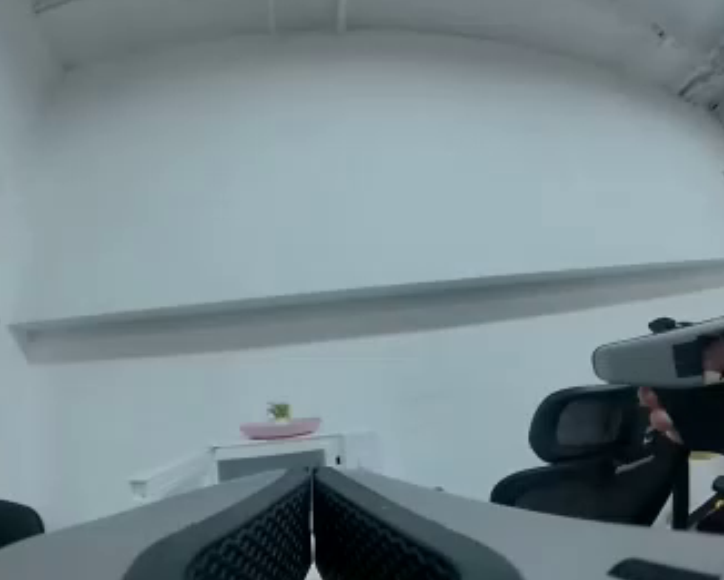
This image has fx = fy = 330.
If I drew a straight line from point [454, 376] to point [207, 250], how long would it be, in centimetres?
Close to 111.3 centimetres.
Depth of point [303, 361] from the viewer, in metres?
1.281 metres or so.
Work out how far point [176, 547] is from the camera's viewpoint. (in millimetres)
Depth: 52 millimetres.
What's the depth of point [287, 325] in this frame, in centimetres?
It's about 131.3 centimetres away.
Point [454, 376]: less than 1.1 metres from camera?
No.
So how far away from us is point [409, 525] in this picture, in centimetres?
Close to 7.0 centimetres.
